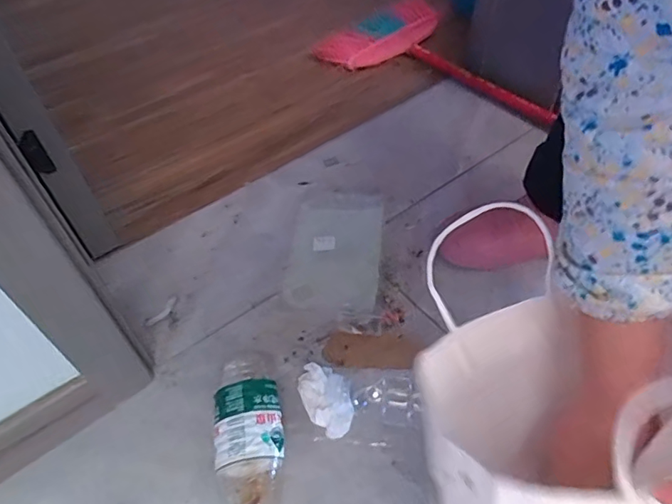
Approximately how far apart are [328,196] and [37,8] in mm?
1022

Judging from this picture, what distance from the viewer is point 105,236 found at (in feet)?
2.64

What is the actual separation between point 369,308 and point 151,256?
0.35m

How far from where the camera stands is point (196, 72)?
1.14 meters

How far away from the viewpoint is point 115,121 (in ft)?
3.38

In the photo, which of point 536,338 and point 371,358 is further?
point 371,358

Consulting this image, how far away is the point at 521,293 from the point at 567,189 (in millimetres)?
388

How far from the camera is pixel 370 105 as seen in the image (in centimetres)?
103.0

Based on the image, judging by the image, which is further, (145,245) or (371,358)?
(145,245)

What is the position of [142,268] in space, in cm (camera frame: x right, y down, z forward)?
(-29.4, 2.4, 77.8)

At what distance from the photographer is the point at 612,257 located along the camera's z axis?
1.014ft

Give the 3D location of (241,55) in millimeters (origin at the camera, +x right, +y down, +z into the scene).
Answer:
(-218, -454, 1179)

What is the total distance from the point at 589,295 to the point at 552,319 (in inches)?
3.84

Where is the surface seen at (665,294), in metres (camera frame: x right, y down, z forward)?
(0.195, 0.025, 0.302)

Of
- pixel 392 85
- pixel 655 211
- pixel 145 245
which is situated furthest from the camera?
pixel 392 85

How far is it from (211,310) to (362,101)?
0.55 meters

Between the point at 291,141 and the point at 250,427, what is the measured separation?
569 millimetres

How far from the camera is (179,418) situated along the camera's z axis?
0.63 meters

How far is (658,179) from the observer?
27.9 centimetres

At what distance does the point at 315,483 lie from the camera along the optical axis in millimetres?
570

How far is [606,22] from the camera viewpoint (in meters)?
0.25

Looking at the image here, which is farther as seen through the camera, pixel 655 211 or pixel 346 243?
pixel 346 243

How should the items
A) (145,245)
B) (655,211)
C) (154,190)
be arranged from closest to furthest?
(655,211) < (145,245) < (154,190)
